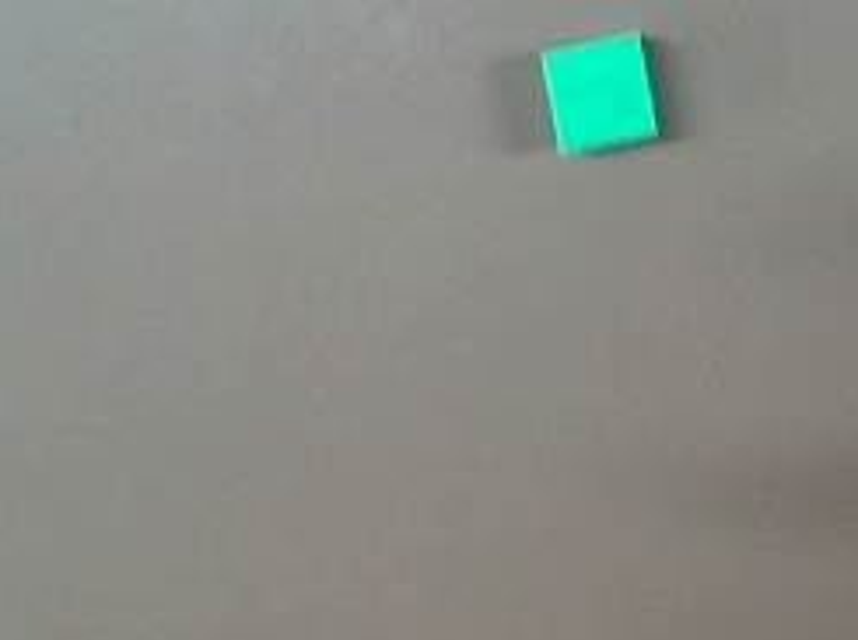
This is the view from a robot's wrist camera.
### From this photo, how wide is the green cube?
around 3.5 centimetres

